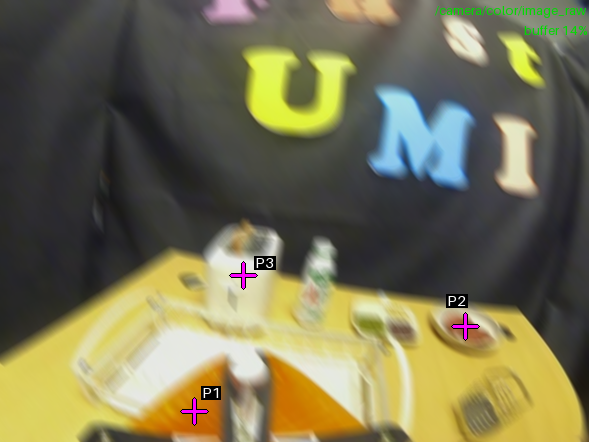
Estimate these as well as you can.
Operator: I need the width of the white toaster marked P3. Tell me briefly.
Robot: My estimate is 4.8 inches.
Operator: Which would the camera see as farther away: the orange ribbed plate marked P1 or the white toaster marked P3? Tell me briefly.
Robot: The white toaster.
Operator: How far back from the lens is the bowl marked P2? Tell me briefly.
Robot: Its depth is about 20.9 inches.
